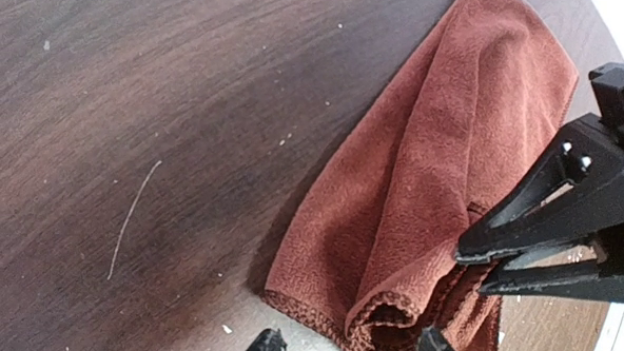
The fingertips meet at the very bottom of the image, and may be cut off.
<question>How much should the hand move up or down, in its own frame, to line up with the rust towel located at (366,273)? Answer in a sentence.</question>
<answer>For the arm to point straight at the rust towel located at (366,273), its up/down shift in the gripper frame is 2.4 centimetres down.</answer>
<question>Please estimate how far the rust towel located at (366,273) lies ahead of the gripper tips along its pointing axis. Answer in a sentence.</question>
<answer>Along where the gripper points, the separation between its tips and the rust towel located at (366,273) is 6.0 centimetres.</answer>
